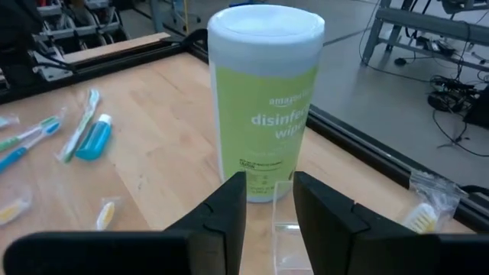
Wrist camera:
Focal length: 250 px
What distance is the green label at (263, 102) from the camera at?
217 mm
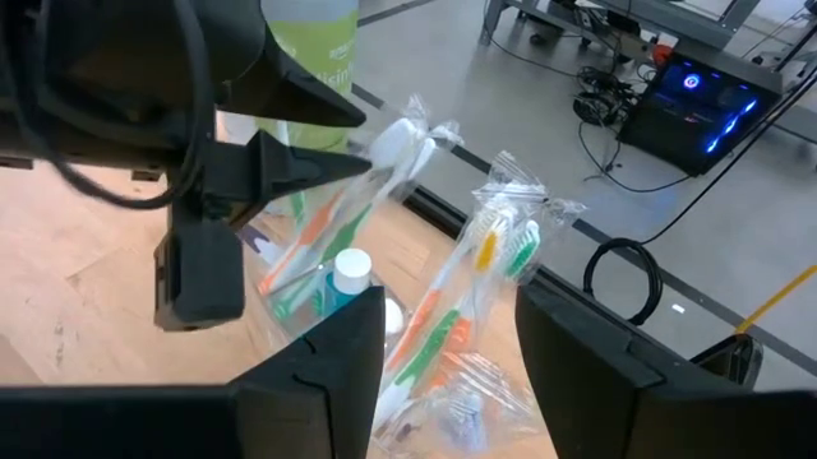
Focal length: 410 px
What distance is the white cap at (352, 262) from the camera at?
253 mm
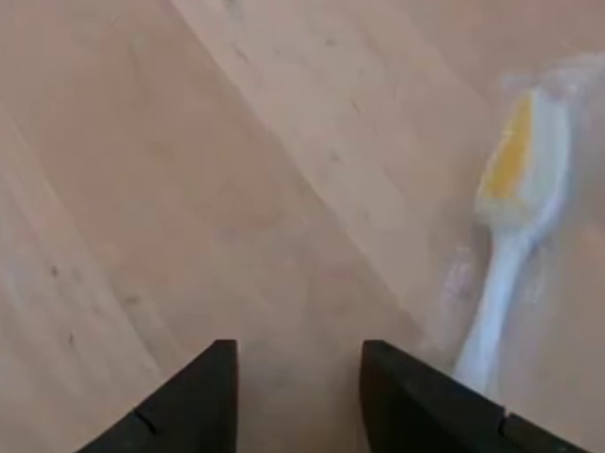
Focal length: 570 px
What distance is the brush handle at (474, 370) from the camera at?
110 mm
